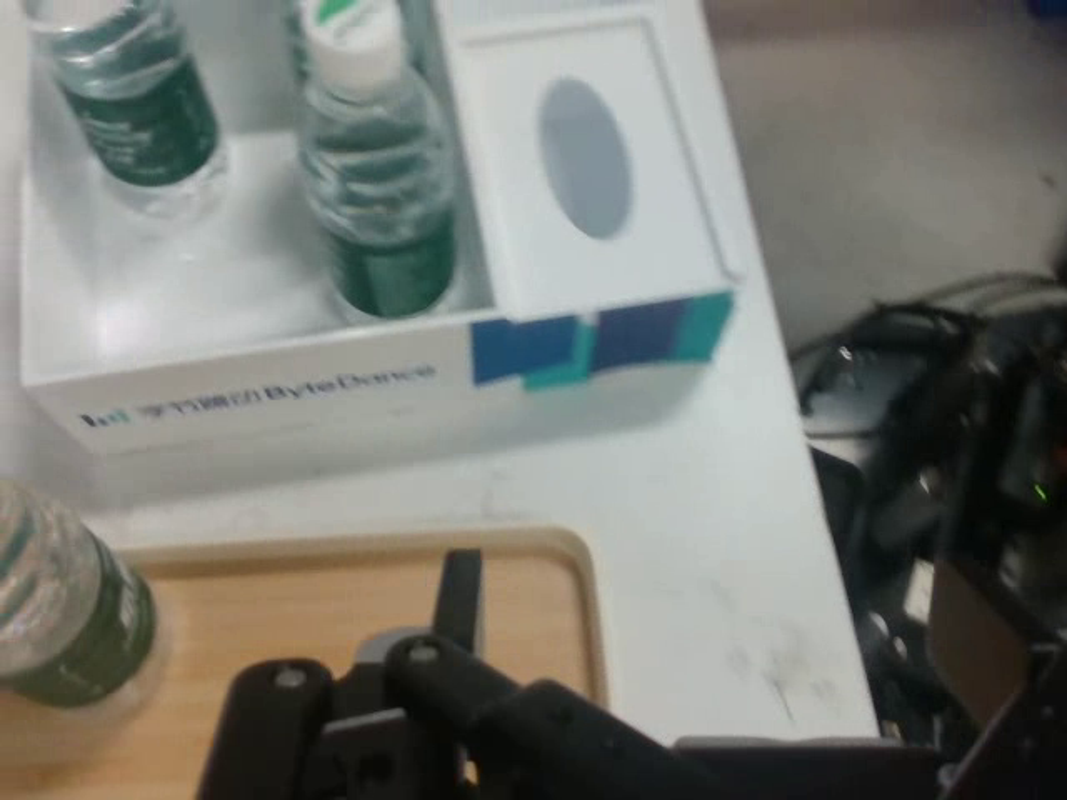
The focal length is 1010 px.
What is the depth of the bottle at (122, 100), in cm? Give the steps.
Actual size ≈ 5.5 cm
Endpoints: (79, 121), (195, 66)
Size in the image = √((195 - 79)² + (121 - 66)²) = 128 px
Distance = focal length × actual size / size in the image = 1010 × 5.5 / 128 = 43.4 cm
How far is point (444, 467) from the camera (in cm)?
46.5
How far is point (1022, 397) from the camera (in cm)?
72.3
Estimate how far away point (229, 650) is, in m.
0.43
